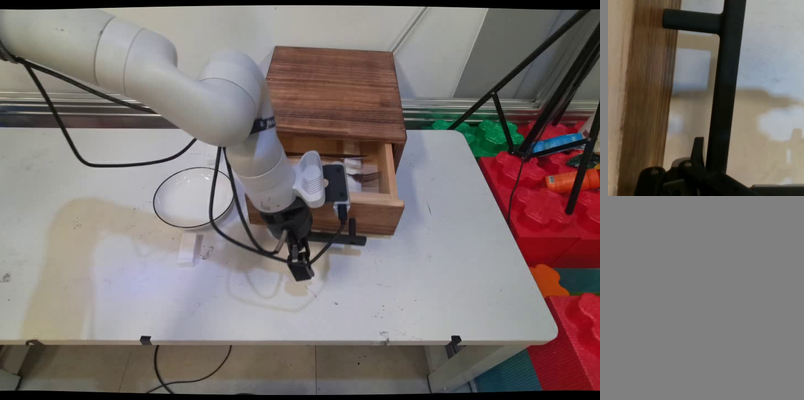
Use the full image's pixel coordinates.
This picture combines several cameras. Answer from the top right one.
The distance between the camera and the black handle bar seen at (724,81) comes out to 6 inches.
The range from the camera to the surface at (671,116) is 10 inches.
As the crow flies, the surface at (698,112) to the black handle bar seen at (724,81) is 4 inches.
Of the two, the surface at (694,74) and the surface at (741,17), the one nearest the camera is the surface at (741,17).
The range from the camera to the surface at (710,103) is 10 inches.
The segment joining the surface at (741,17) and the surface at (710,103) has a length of 4 inches.
